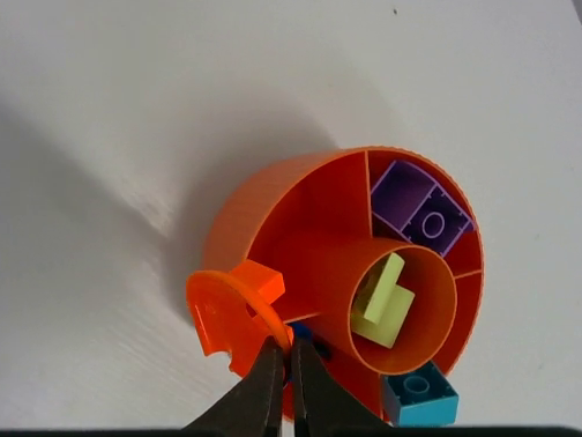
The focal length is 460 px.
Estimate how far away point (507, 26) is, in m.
0.35
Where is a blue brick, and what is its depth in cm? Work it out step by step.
Position in the image: (419, 398)
Edges: (383, 394), (456, 394)
Size in pixels = 456 - 383 = 73 px
Actual size ≈ 3.6 cm
Distance = focal length × actual size / size in pixels = 460 × 3.6 / 73 = 22.7 cm
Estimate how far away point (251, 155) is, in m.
0.28
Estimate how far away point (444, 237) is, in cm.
23.7
